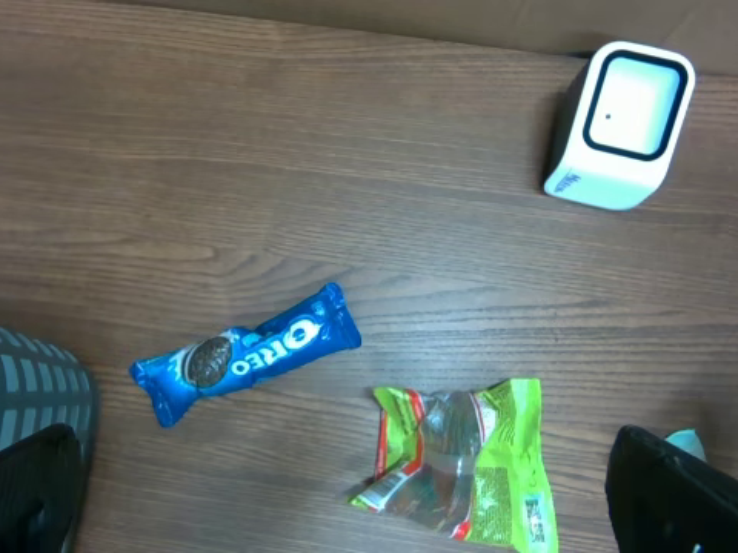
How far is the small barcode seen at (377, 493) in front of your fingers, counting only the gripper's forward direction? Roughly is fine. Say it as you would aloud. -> Two hundred nine millimetres.
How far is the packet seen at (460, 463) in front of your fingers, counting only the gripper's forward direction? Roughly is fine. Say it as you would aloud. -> Two hundred fourteen millimetres.
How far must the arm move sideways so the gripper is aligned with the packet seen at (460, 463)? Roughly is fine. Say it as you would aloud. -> Right ninety-five millimetres.
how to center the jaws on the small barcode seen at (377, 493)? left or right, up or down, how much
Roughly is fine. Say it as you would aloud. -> Right thirty-one millimetres / down two hundred fifty-seven millimetres.
